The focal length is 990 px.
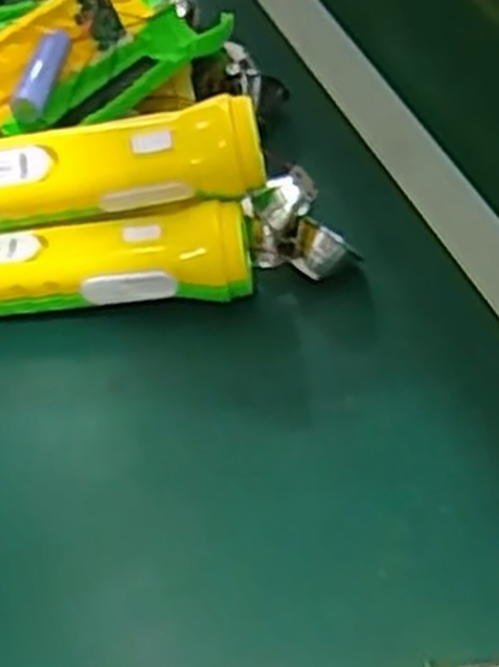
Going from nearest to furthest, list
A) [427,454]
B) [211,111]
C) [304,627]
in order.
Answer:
[304,627] → [427,454] → [211,111]

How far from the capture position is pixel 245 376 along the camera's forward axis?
0.51 meters

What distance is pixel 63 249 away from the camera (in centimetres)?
52.8

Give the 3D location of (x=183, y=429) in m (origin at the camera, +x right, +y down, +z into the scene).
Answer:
(-0.031, 0.047, 0.491)

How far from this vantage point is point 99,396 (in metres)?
0.51

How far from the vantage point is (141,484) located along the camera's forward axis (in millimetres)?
474

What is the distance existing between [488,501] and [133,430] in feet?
0.57

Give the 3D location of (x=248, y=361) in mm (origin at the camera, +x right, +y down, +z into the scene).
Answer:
(0, 15, 518)

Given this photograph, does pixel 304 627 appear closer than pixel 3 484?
Yes

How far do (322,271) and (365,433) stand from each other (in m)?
0.10

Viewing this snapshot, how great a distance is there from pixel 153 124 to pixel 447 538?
0.25 meters

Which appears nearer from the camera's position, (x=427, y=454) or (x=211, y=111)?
(x=427, y=454)

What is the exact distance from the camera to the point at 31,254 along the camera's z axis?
532mm

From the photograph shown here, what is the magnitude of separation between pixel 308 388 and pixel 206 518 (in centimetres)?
8.6

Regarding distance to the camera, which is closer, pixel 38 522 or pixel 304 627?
pixel 304 627

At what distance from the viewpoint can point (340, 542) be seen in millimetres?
443

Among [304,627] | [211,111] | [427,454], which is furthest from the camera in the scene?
[211,111]

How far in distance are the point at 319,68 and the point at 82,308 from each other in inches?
9.82

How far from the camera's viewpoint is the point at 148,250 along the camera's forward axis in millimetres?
522

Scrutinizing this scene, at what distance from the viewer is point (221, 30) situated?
0.64 m

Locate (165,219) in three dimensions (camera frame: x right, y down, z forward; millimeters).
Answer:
(-43, -59, 527)

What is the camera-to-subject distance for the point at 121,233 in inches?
20.77
